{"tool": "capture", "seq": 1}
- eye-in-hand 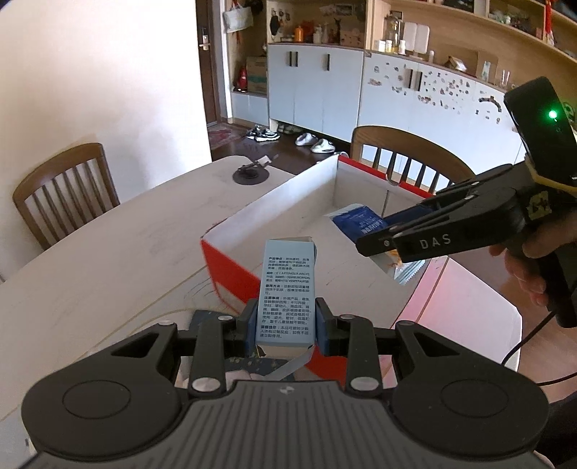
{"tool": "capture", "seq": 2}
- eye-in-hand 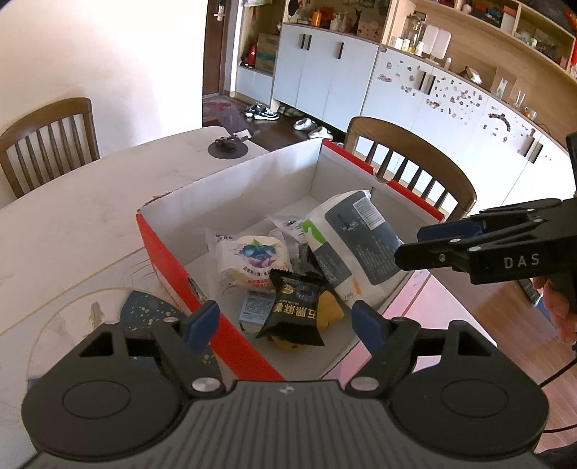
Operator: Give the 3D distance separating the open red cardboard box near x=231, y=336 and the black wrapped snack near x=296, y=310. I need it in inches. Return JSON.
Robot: {"result_in": 2.5}
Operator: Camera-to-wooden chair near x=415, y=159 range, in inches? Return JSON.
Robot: {"result_in": 27.6}
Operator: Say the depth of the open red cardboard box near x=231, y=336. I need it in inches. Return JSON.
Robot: {"result_in": 6.7}
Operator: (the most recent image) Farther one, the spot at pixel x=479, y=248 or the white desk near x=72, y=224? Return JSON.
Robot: {"result": "white desk near x=72, y=224"}
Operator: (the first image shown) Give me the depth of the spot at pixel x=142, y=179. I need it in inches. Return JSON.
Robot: {"result_in": 44.9}
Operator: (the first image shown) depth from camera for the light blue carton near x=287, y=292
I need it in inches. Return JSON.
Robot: {"result_in": 5.4}
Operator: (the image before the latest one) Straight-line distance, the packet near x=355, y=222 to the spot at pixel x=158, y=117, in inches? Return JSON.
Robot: {"result_in": 46.3}
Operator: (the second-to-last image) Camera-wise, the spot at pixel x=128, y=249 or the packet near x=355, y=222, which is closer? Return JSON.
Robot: {"result": "packet near x=355, y=222"}
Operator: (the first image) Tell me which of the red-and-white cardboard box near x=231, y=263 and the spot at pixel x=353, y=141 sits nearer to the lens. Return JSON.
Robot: {"result": "red-and-white cardboard box near x=231, y=263"}
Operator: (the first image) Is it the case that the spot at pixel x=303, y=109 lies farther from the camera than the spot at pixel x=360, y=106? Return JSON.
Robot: {"result": true}
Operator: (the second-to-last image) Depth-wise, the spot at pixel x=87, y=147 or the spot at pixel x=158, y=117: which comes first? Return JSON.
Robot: {"result": "spot at pixel x=87, y=147"}
